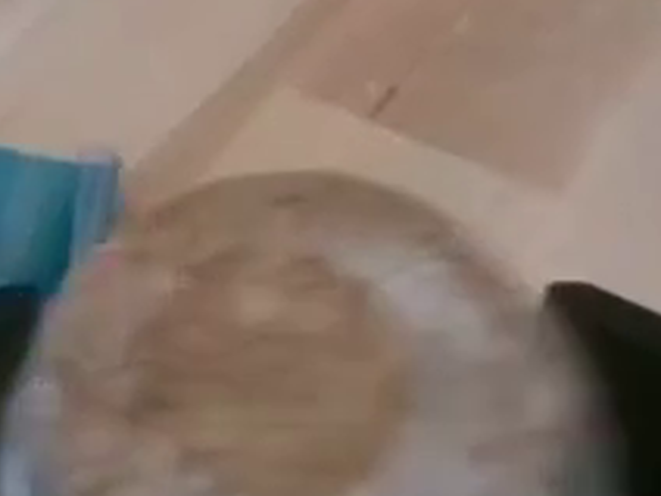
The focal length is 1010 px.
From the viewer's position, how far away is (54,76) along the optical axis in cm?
15.3

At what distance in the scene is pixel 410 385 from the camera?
93mm

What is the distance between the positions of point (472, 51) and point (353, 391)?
0.252 ft

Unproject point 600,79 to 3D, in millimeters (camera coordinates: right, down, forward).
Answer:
(38, -24, 150)

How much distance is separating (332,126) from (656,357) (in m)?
0.066

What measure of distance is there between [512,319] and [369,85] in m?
0.060

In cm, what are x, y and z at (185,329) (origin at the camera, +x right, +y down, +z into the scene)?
(-1.4, 0.8, 9.6)

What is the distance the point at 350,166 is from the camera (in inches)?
5.51

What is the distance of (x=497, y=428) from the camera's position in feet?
0.300

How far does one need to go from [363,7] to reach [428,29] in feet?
0.037

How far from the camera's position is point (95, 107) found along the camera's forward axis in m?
0.149

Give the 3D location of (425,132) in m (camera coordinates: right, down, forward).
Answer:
(0.013, -0.016, 0.144)

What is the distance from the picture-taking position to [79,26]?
0.525 ft

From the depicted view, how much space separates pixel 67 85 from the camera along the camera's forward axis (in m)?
0.152

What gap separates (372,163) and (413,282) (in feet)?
0.140

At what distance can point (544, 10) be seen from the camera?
16.0 centimetres

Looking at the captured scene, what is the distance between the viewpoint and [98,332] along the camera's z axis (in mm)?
95
